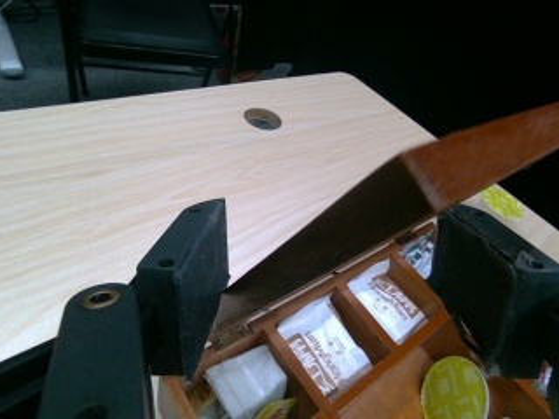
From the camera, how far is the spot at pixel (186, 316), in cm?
About 7.2cm.

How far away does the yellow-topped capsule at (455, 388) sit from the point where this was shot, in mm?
I'd say 247mm.

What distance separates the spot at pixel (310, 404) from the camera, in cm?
The spot at pixel (310, 404) sits about 20.7cm away.

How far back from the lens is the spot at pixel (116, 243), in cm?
I'd estimate 30.6cm.

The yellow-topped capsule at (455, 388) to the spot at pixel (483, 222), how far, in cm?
roughly 21.8cm

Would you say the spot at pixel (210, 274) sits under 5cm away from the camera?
No

